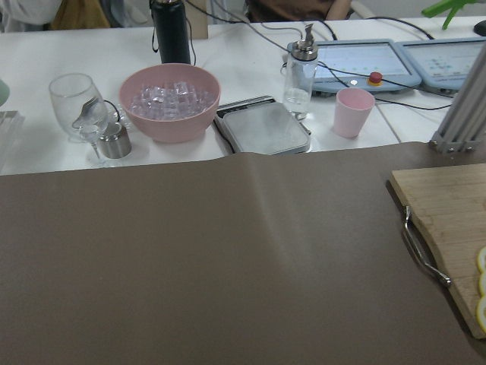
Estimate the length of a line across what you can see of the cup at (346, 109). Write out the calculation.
Real span ~ 6.9 cm
Opposite edges: (336, 104), (365, 119)
Span in the image = sqrt((365 - 336)**2 + (119 - 104)**2) = 33 px
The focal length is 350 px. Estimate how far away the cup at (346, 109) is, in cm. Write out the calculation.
Depth = focal length * real span / span in the image = 350 * 6.9 / 33 = 73.2 cm
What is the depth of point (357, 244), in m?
0.460
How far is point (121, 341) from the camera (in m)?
0.370
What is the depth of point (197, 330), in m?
0.380
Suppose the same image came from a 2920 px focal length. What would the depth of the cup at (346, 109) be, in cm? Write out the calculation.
Depth = focal length * real span / span in the image = 2920 * 6.9 / 33 = 610.5 cm
